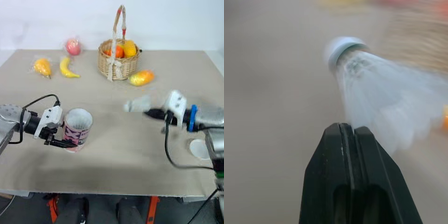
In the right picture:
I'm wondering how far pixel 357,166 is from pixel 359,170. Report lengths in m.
0.002 meters.
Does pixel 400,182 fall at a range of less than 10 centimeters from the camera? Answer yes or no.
Yes.
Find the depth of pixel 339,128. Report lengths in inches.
3.1 inches.
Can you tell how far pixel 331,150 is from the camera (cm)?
6.6 centimeters.
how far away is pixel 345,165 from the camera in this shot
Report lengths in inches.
2.4 inches.
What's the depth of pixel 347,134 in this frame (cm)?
7.5 centimeters.
